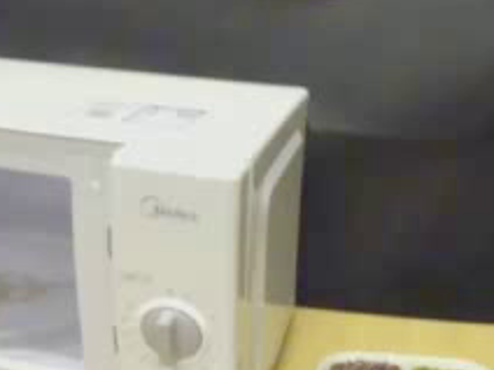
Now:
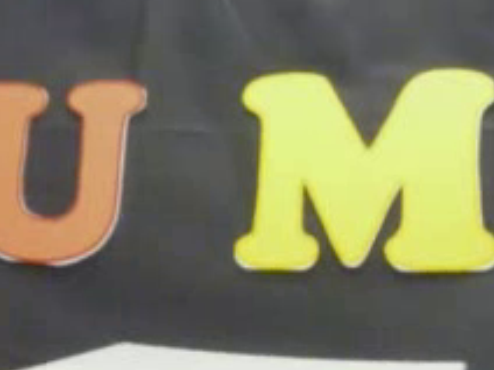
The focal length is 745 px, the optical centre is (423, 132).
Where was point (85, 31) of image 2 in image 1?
out of view
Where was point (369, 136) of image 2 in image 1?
out of view
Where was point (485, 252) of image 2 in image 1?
out of view
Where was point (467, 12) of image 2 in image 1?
out of view
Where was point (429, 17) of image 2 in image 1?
out of view
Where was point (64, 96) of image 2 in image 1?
out of view
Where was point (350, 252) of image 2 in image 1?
out of view
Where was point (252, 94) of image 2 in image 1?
out of view
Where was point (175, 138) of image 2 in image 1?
out of view
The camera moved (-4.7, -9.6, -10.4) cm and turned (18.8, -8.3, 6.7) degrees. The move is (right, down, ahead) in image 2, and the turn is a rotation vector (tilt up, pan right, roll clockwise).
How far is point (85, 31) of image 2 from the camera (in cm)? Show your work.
Match in image 1: out of view, so can't triangulate
Depth by eye ~ 107.0 cm
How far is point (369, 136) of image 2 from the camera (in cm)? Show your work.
Match in image 1: out of view, so can't triangulate
Depth by eye ~ 103.5 cm
